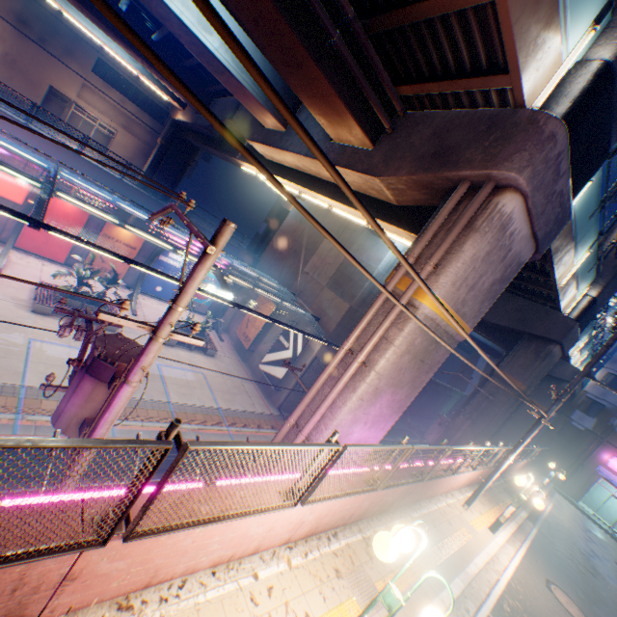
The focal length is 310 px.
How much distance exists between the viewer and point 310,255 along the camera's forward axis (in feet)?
81.8

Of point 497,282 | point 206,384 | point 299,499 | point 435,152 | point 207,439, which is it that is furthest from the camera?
point 206,384

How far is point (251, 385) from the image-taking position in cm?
2277

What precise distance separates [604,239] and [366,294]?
13.5 metres

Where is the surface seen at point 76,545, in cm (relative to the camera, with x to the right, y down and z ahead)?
(-192, 196, 255)

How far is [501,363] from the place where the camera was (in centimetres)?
1778

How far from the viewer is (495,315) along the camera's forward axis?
1828cm

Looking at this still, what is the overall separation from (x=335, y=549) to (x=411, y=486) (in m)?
3.00

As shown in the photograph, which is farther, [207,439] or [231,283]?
[231,283]

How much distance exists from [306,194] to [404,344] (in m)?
9.37

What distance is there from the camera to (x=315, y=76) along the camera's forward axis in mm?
7602

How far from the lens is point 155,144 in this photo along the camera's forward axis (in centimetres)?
3781

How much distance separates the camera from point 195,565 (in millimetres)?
3873

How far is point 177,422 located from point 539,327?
19561 mm

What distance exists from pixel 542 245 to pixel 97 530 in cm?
1085

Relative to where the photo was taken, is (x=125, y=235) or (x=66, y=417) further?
(x=125, y=235)

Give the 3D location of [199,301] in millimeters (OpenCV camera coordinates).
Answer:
(-9876, -653, 27844)

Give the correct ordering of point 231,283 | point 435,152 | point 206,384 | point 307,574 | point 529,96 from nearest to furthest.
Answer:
point 307,574 → point 529,96 → point 435,152 → point 206,384 → point 231,283

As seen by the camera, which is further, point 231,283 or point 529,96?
point 231,283

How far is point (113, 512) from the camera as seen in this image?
9.39ft

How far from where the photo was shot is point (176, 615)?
3508 mm

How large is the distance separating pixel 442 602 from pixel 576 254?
13715 millimetres

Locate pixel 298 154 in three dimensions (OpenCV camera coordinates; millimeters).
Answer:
(-382, -5798, 11633)
